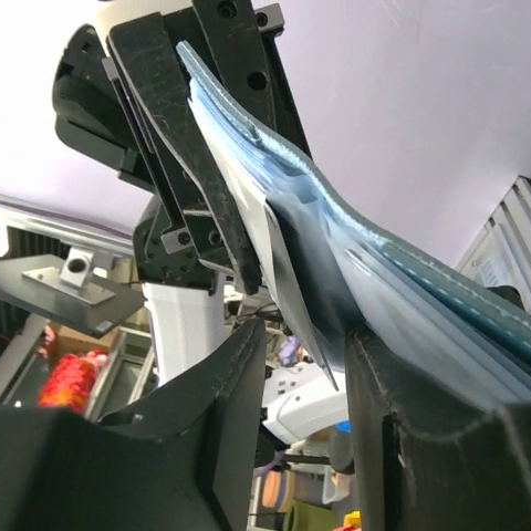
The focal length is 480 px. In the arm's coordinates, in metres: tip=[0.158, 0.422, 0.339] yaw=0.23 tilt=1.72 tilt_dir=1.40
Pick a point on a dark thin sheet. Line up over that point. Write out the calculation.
Dark thin sheet: at (297, 266)
Spot straight below the gripper: right of the image
Gap right in the image ≈ 0.022 m, ignoring height (the point only appears left of the landing spot because of the viewpoint)
Gap up in the image ≈ -0.006 m
Image right, in the arm's axes = (cos(yaw), sin(yaw)) = (cos(0.23), sin(0.23)) = (0.974, 0.228)
Image up, in the arm's axes = (-sin(yaw), cos(yaw)) = (-0.228, 0.974)
Move = gap right · image right + gap up · image up = 0.022 · (0.974, 0.228) + (-0.006) · (-0.228, 0.974) = (0.023, -0.001) m
Goal = tip + move = (0.158, 0.422) + (0.023, -0.001) = (0.181, 0.421) m
Distance to move = √(0.023² + (-0.001)²) = 0.023 m
Lined up to begin with (within 0.02 m)? 0.023 ≥ 0.02, so no
